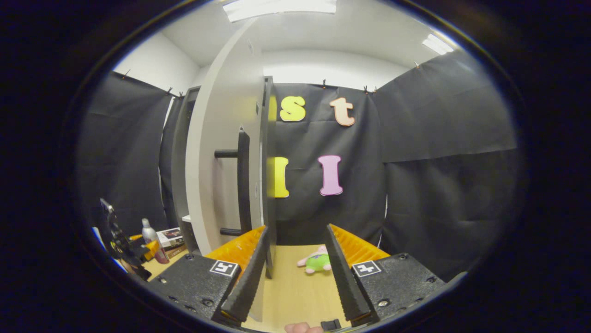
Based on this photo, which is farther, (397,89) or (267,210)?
(397,89)

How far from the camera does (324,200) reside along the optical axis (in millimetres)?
1010

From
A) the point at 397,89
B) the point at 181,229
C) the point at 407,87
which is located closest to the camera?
the point at 181,229

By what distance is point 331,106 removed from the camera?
103.0 cm

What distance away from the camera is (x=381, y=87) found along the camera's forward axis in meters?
0.885

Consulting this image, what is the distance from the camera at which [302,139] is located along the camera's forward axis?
103.2cm

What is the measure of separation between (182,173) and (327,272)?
84.7cm

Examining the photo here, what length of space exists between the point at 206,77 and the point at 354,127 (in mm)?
1089

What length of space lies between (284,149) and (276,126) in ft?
0.668

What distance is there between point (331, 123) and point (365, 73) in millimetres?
811

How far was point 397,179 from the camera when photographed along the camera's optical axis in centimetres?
88.5

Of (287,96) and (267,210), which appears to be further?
(287,96)

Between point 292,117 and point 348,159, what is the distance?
540 millimetres

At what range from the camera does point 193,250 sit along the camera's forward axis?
459mm

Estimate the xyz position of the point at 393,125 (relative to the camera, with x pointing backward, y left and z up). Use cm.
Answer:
(-86.5, -69.9, 36.7)

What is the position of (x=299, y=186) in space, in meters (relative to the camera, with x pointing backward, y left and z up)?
(-1.017, -0.019, -0.128)

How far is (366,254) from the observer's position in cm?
8.0

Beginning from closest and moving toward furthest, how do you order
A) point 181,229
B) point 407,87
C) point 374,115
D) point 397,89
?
point 181,229
point 407,87
point 397,89
point 374,115

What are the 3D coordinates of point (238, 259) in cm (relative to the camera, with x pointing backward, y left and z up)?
(-8.1, 4.1, -7.1)

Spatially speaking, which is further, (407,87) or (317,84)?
(317,84)

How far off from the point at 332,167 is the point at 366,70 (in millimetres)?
1200

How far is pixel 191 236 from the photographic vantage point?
48.0 centimetres

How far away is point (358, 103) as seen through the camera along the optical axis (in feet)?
3.361
